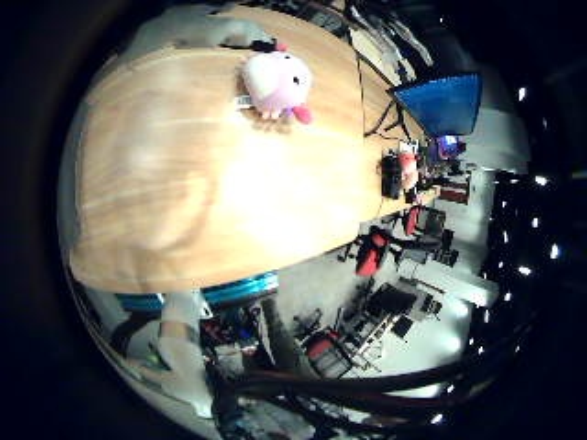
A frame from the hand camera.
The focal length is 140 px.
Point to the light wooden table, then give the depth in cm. (x=202, y=182), 19.8 centimetres
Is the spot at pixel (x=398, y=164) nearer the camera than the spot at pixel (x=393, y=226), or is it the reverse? the spot at pixel (x=398, y=164)
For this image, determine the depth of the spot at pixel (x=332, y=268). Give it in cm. 156.1 centimetres
